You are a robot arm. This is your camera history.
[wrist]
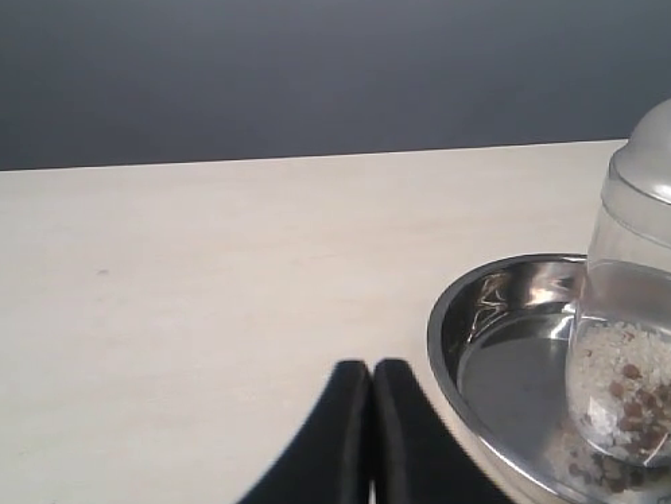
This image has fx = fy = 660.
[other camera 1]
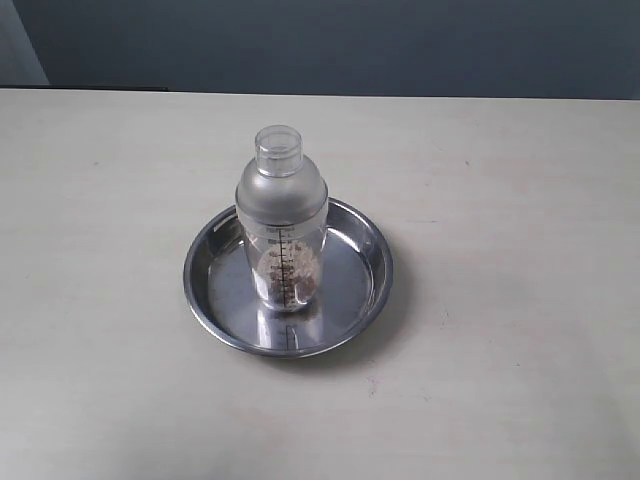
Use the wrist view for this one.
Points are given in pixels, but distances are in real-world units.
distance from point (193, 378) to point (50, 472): 93 millimetres
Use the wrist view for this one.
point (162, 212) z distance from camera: 608 millimetres
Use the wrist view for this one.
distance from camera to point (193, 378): 416 millimetres
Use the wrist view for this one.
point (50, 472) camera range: 351 millimetres
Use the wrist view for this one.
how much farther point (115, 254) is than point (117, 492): 202 millimetres
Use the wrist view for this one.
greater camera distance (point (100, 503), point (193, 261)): point (193, 261)
